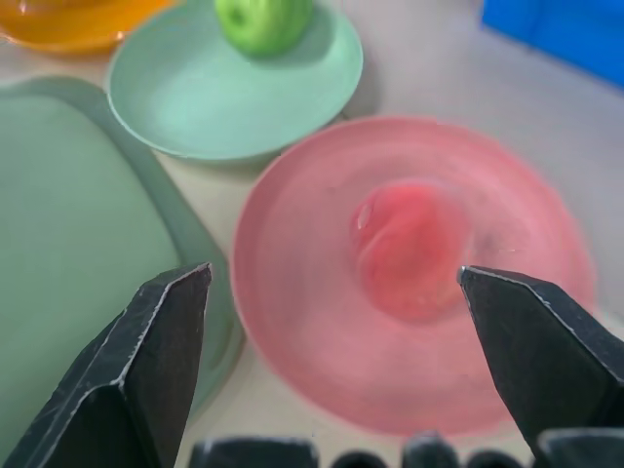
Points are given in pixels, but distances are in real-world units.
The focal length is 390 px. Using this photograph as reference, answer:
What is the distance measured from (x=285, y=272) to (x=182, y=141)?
125mm

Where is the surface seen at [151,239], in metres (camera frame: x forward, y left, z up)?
(0.239, 0.097, -0.003)

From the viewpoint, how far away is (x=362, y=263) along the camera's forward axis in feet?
0.743

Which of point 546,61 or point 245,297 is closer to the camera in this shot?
point 245,297

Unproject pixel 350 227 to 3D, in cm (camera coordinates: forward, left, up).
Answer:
(23.8, -2.6, 0.4)

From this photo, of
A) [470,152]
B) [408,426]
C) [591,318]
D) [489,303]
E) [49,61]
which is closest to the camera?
[591,318]

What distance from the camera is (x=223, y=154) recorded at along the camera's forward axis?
264 millimetres

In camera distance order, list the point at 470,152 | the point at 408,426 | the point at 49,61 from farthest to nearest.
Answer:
1. the point at 49,61
2. the point at 470,152
3. the point at 408,426

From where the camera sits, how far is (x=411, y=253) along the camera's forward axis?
0.226 metres

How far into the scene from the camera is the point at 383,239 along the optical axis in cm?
23.2

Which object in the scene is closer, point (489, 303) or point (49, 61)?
point (489, 303)

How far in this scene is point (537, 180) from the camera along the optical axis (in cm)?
23.6

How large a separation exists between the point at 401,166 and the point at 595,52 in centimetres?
18.3

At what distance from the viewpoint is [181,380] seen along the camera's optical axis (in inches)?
3.01

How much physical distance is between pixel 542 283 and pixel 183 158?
23.0 cm

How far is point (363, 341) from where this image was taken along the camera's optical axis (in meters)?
0.205

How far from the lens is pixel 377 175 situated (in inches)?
9.98

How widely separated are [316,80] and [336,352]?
0.675ft

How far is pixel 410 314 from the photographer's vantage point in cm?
21.1

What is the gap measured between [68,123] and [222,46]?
0.136 meters

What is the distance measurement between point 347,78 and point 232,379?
0.222 metres

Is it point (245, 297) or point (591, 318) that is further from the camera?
point (245, 297)

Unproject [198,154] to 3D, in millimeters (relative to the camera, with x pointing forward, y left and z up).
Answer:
(264, 75, 55)
